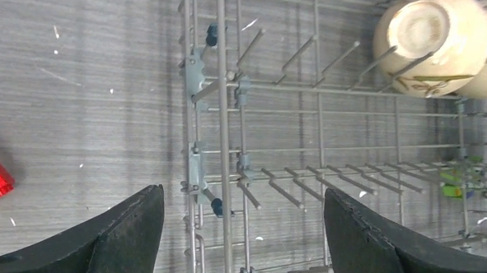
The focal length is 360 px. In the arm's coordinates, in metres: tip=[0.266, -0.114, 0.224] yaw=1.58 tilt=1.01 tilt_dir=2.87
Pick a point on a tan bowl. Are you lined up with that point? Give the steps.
Tan bowl: pixel (439, 24)
Where the gripper would land if lowered vertically: (155, 183)
Gap right in the picture ≈ 0.236 m
Gap up in the picture ≈ 0.151 m
Picture right, in the arm's axes = (cos(yaw), sin(yaw)) = (cos(1.58), sin(1.58)) = (-0.009, 1.000)
Picture up, in the arm's axes = (-sin(yaw), cos(yaw)) = (-1.000, -0.009)
Move = gap right × picture right + gap up × picture up = 0.236 × (-0.009, 1.000) + 0.151 × (-1.000, -0.009) = (-0.153, 0.235) m
Target = tip + move = (0.266, -0.114) + (-0.153, 0.235) = (0.113, 0.121) m
Distance to move = √((-0.153)² + 0.235²) = 0.280 m
Lined up (within 0.02 m)? 0.280 ≥ 0.02, so no
